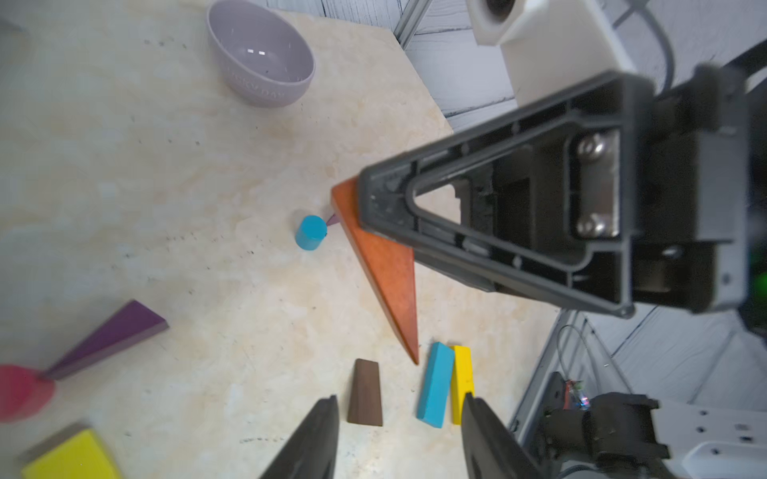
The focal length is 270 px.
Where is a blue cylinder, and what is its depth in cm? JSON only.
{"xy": [310, 232], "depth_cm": 28.8}
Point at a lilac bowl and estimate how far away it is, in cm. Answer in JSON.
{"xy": [262, 54], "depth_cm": 34.0}
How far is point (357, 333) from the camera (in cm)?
30.9
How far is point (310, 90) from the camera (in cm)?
40.3
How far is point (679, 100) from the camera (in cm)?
7.4
